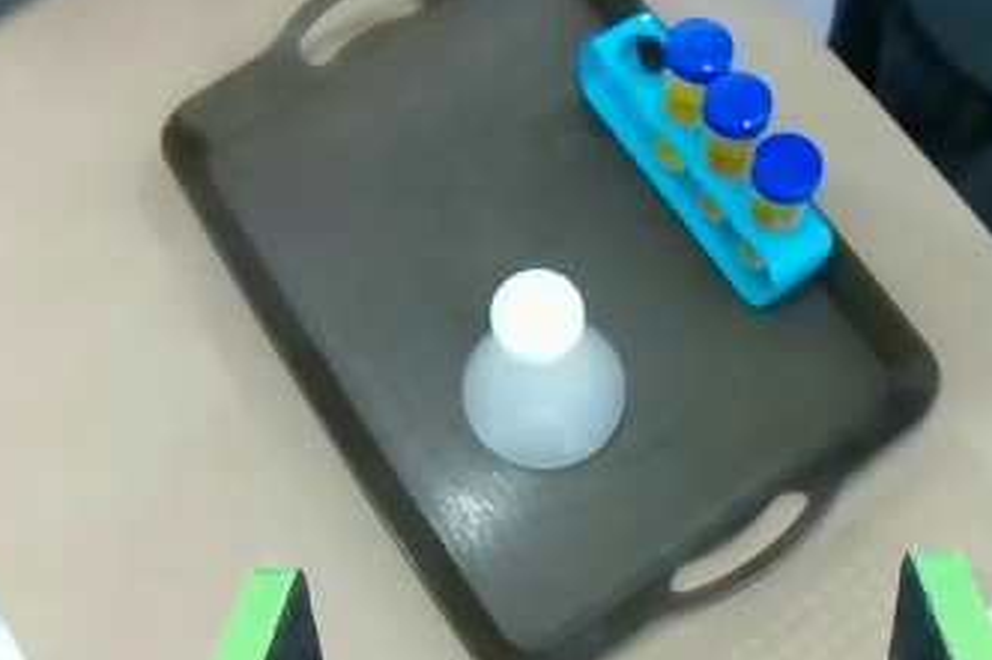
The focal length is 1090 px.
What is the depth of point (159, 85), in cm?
64.1
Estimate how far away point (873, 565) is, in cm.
54.8
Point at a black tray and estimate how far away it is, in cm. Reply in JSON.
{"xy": [372, 183], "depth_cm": 61.4}
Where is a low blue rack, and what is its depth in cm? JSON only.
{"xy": [763, 264], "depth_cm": 55.0}
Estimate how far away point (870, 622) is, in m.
0.537
